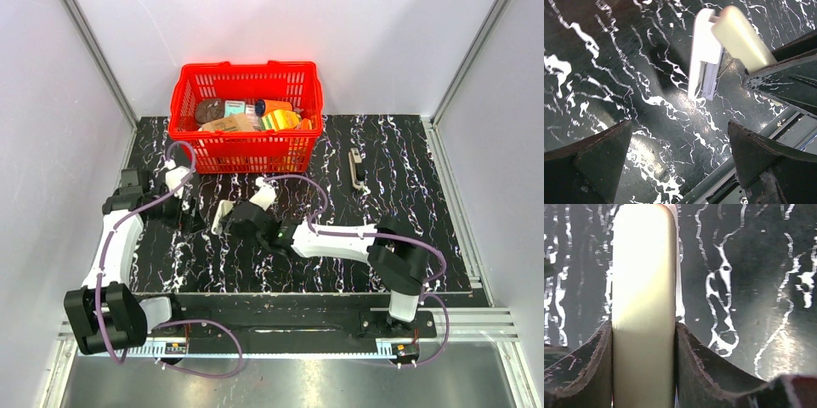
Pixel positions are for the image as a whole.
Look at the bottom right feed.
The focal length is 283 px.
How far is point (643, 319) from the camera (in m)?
0.122
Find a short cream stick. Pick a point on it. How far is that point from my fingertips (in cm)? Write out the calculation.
Where the fingertips would meet: at (646, 331), depth ≈ 14.9 cm
Short cream stick: at (643, 284), depth ≈ 12.2 cm
Forward = object depth - fingertip depth = 12.2 - 14.9 = -2.7 cm
Right of the fingertips ≈ -0.1 cm
Down from the fingertips ≈ -2.4 cm
Total distance = sqrt(forward^2 + right^2 + down^2) = sqrt((-2.7)^2 + (-0.1)^2 + (-2.4)^2) = 3.6 cm
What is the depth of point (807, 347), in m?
0.209
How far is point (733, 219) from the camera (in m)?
0.246
